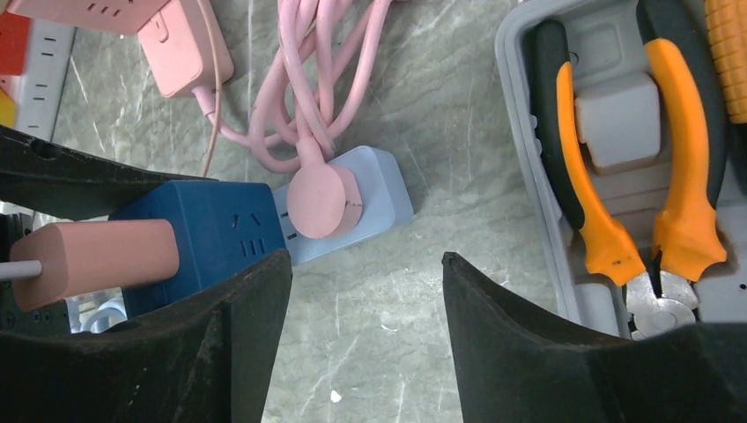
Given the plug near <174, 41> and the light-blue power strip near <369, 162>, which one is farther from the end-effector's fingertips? plug
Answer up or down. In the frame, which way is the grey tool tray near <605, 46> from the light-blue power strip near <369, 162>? up
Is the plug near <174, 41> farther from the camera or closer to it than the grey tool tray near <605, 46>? farther
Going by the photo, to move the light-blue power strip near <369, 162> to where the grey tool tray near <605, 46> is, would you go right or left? right
